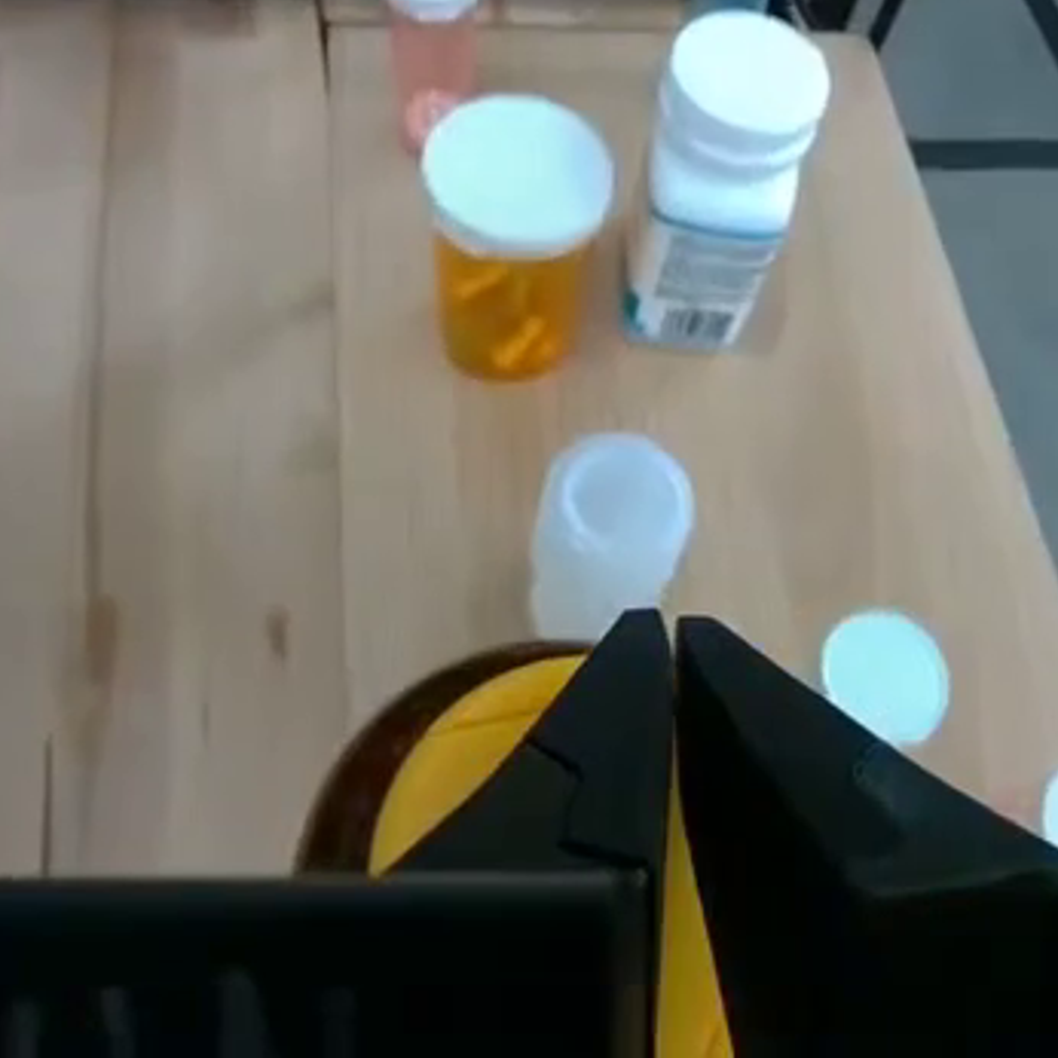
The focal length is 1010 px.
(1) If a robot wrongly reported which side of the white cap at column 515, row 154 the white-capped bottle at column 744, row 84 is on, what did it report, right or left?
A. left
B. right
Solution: A
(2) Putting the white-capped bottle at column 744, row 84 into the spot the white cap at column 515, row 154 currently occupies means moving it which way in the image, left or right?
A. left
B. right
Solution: A
